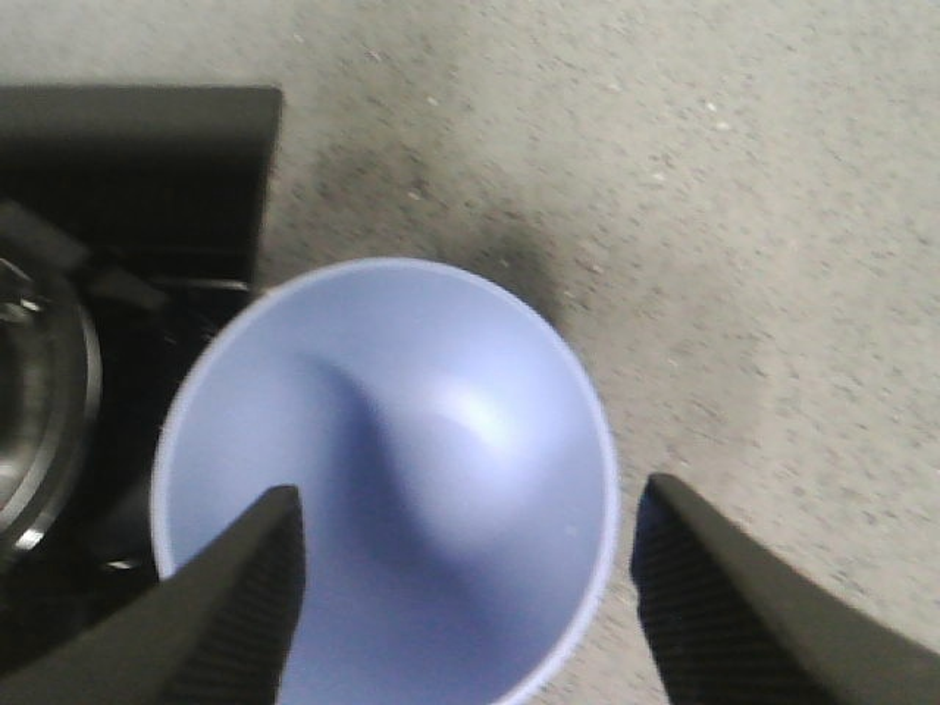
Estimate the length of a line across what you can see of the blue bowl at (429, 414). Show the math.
Actual size: about 15.0 cm
Edges: (154, 481), (616, 481)
Size in pixels = 616 - 154 = 462 px
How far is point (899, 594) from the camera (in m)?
0.26
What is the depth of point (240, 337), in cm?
24.9
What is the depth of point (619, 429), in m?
0.29
